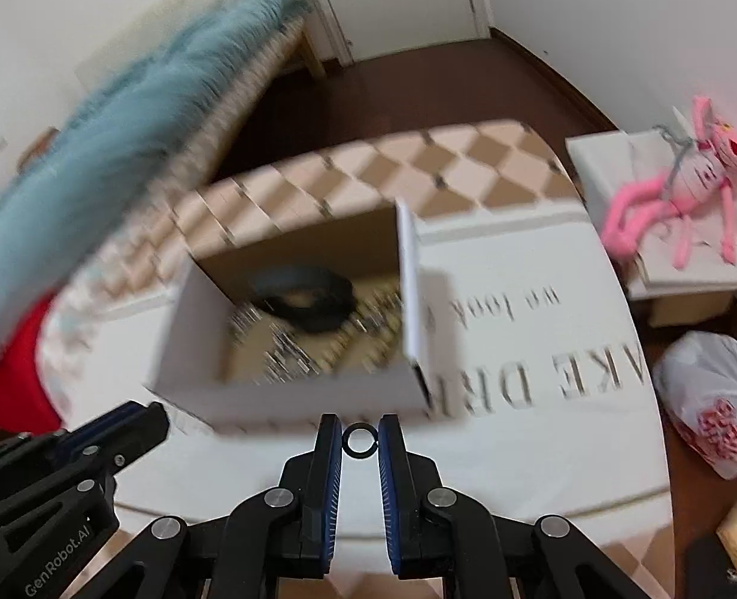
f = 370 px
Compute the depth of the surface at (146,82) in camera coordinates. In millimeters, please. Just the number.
576
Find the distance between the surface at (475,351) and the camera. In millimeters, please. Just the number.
238
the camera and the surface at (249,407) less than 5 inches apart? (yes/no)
No.
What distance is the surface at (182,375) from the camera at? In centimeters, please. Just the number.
24.2
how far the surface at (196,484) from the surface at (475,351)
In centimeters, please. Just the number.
22.8
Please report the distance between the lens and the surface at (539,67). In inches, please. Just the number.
51.5
